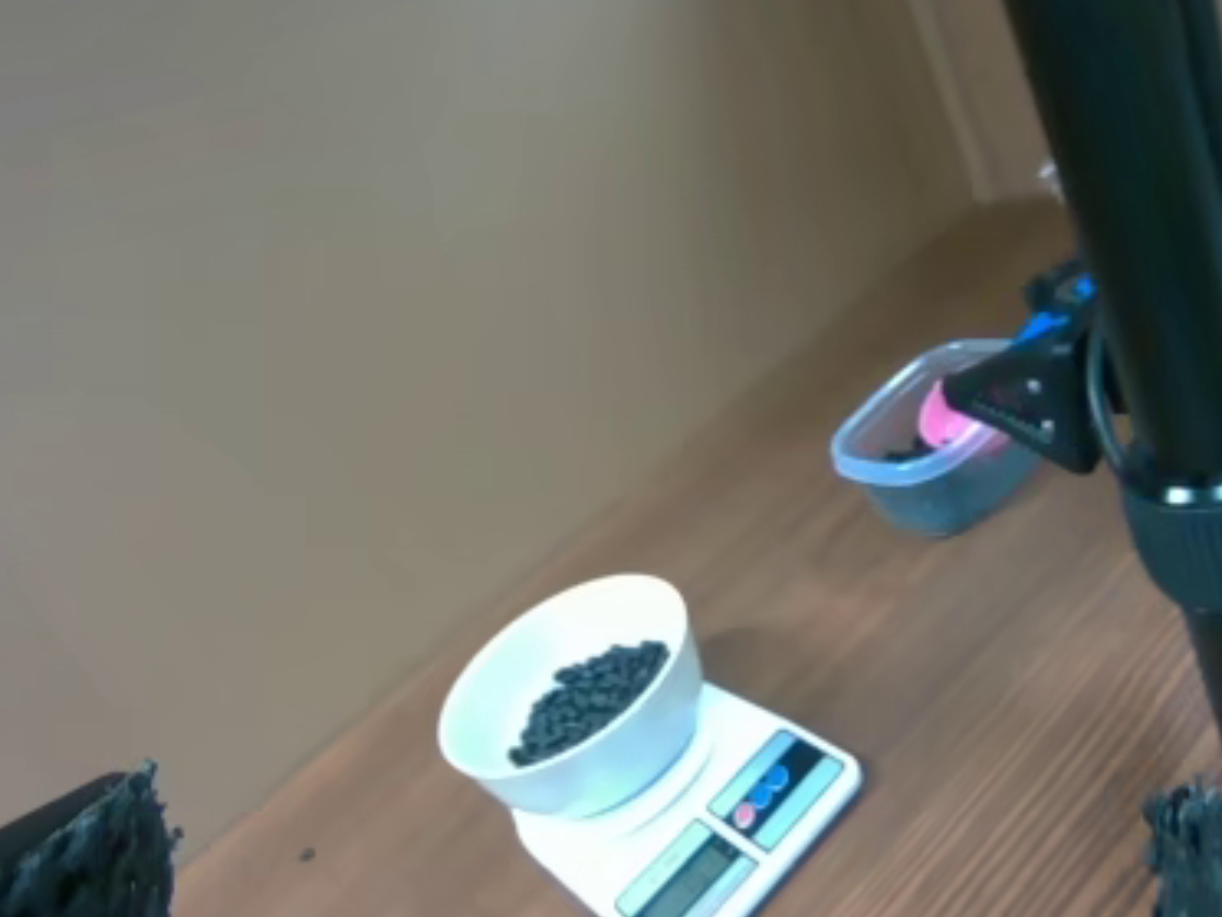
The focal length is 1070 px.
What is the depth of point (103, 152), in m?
0.756
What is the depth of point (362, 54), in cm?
84.7
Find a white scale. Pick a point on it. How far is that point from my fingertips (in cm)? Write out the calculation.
Where the fingertips would meet: at (675, 837), depth ~ 9.5 cm
White scale: at (671, 862), depth ~ 58.0 cm
Forward = object depth - fingertip depth = 58.0 - 9.5 = 48.5 cm
Right of the fingertips ~ -0.7 cm
Down from the fingertips ~ 18.5 cm
Total distance = sqrt(forward**2 + right**2 + down**2) = sqrt(48.5**2 + (-0.7)**2 + 18.5**2) = 51.9 cm
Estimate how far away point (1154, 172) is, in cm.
21.3
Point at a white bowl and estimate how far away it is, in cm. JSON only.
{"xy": [622, 609], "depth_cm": 70.0}
